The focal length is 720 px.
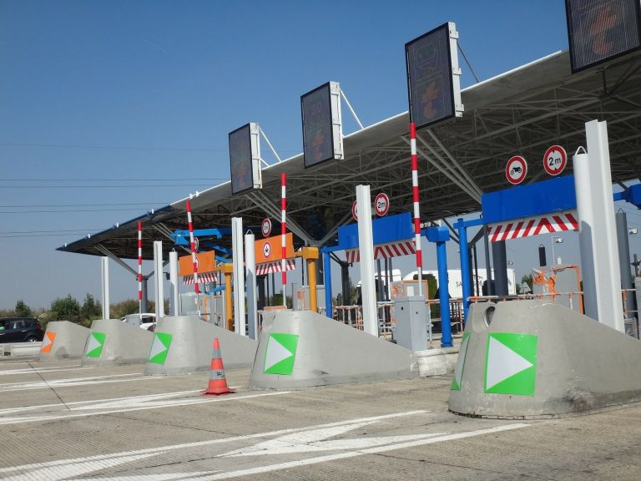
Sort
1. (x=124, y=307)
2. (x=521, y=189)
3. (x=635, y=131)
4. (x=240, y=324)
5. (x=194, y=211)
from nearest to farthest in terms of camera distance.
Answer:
(x=521, y=189) → (x=240, y=324) → (x=635, y=131) → (x=194, y=211) → (x=124, y=307)

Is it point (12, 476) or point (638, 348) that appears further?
point (638, 348)

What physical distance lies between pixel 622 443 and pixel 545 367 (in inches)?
56.2

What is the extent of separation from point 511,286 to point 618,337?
55997mm

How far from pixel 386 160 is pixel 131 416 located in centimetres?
2613

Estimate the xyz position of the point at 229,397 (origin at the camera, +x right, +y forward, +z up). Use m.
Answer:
(-1.31, 10.27, -2.25)

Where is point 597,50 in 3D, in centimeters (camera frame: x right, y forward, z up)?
(693, 1797, 476)

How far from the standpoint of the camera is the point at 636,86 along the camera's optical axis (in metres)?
22.2

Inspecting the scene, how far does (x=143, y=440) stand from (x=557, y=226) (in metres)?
9.52

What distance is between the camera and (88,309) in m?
65.8

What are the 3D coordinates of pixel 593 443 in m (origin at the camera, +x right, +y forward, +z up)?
(2.18, 5.73, -1.62)

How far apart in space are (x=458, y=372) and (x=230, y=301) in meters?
14.6

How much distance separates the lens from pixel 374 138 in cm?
2773

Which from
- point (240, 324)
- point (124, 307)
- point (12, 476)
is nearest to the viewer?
point (12, 476)

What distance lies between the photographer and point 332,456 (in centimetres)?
571

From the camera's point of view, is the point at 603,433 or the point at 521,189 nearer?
the point at 603,433

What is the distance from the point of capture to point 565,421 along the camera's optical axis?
6816 mm

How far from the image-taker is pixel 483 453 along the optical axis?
5.54 meters

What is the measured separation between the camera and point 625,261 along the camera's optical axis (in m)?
15.8

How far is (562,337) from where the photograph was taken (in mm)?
7234

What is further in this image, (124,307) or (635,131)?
(124,307)

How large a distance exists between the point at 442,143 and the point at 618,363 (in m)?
20.4

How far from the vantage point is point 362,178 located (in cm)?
3641
